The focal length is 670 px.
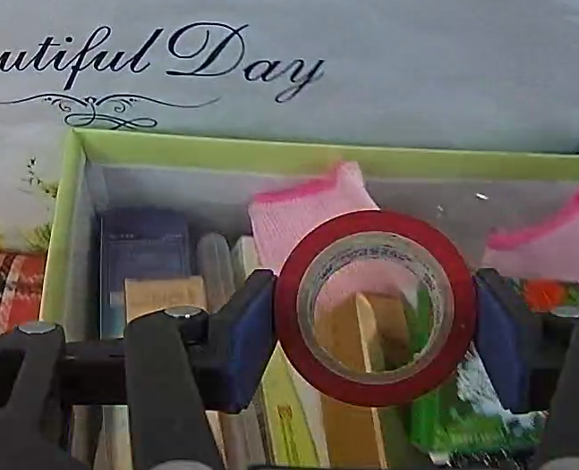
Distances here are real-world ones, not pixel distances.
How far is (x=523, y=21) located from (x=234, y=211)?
144 mm

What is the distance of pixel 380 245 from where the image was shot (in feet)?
0.480

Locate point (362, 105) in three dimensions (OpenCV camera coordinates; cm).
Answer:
(2.8, -4.9, 24.7)

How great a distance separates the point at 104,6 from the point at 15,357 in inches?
5.65

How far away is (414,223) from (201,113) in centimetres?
12.7

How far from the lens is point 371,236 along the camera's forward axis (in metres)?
0.145

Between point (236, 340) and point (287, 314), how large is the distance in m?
0.027

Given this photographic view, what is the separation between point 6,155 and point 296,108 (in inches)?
5.01

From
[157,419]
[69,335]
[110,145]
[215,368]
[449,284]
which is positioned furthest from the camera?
[110,145]

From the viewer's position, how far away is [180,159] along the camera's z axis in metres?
0.263

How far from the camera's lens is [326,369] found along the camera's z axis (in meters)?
0.140

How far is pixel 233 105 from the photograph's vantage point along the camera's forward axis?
0.805ft

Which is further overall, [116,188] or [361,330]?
[116,188]

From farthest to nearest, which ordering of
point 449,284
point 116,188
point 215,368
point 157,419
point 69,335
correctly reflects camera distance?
point 116,188 > point 69,335 > point 449,284 > point 215,368 > point 157,419

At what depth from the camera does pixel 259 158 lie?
0.859 feet

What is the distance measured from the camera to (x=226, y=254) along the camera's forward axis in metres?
0.283

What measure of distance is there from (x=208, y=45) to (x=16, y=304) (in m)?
0.171

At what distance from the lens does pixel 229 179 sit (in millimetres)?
274

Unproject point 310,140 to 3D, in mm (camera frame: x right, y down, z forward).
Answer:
(8, -37, 262)

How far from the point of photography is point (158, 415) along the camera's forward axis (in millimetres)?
80

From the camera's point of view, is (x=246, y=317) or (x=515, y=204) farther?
(x=515, y=204)

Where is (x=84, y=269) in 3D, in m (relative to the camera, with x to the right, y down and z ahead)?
(-0.082, 0.015, 0.257)
